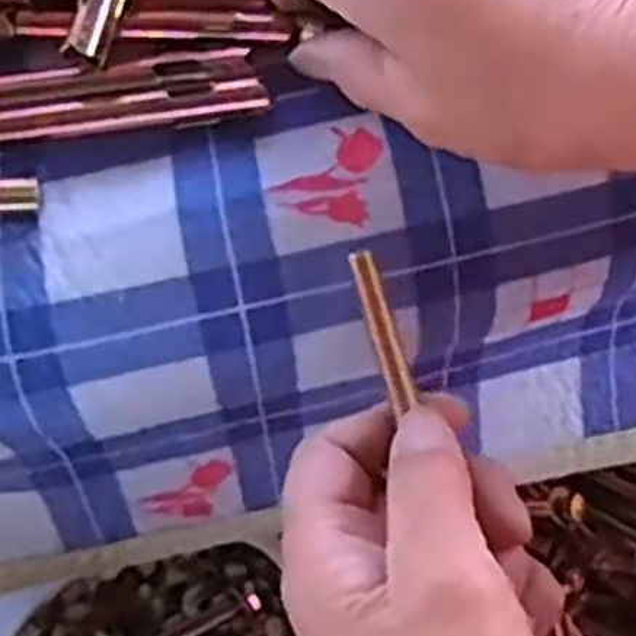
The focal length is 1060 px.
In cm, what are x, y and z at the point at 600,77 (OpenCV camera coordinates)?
(7.1, -6.0, 25.7)

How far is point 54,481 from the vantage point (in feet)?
1.20

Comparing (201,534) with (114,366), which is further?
(201,534)

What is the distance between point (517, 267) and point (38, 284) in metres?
0.14

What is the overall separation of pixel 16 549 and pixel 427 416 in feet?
0.58

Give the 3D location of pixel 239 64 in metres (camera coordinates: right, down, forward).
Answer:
(-0.024, -0.077, 0.320)

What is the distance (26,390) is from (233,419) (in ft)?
0.24

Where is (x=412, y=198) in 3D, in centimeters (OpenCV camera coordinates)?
(2.8, -3.5, 31.1)

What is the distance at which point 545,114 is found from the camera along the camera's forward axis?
26.5 centimetres

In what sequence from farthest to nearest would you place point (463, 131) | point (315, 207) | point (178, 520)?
point (178, 520) > point (315, 207) > point (463, 131)

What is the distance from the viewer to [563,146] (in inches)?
10.58

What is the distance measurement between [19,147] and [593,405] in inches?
8.66

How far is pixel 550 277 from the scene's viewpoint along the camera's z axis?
329 millimetres

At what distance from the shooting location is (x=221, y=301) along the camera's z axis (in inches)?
12.21

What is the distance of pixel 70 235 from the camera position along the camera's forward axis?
0.31 m

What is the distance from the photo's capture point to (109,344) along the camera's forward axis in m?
0.31

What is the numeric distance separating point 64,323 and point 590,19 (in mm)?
167

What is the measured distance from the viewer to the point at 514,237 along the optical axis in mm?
317

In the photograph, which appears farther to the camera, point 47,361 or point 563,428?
point 563,428

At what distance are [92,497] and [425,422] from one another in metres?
0.14

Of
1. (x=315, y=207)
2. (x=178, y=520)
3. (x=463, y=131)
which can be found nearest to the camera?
(x=463, y=131)

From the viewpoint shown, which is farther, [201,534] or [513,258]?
[201,534]

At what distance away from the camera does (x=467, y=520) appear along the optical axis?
259 mm
